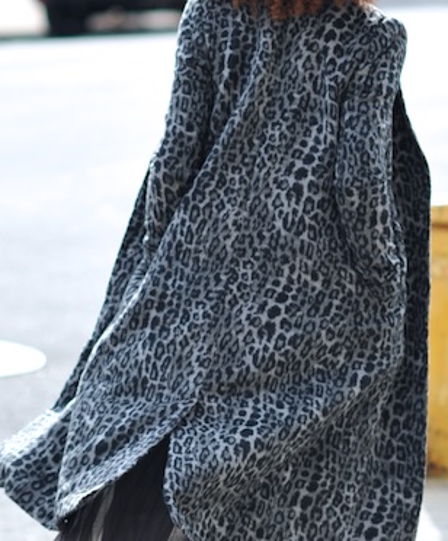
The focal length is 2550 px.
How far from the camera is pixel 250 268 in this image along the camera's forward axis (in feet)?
15.1

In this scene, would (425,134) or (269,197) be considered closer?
(269,197)

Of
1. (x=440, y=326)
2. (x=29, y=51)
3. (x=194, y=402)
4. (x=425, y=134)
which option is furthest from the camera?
(x=29, y=51)

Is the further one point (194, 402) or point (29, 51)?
point (29, 51)

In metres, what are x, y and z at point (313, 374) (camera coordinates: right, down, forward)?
(0.16, 0.19, 4.62)

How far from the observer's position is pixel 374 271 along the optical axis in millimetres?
4607

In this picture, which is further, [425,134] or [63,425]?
[425,134]

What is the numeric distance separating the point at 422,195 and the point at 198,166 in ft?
1.44

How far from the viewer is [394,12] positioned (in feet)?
82.1

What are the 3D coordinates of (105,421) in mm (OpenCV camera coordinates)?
(-214, 272, 4618)

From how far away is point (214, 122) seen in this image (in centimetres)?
466

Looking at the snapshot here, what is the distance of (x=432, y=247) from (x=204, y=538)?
2.62 m

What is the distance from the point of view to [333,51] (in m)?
4.61

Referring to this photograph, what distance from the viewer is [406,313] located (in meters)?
4.81

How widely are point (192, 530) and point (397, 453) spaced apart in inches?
19.4

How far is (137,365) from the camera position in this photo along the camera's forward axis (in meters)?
4.62

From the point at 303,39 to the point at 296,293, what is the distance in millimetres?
460

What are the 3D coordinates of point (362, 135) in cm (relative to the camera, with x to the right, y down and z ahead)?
(25, -24, 456)

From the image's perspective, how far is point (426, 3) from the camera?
2710 cm

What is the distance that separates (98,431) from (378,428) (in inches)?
21.1

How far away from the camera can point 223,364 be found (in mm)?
4564

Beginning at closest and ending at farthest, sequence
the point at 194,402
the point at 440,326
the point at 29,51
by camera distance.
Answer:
the point at 194,402
the point at 440,326
the point at 29,51

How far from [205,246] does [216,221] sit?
5cm
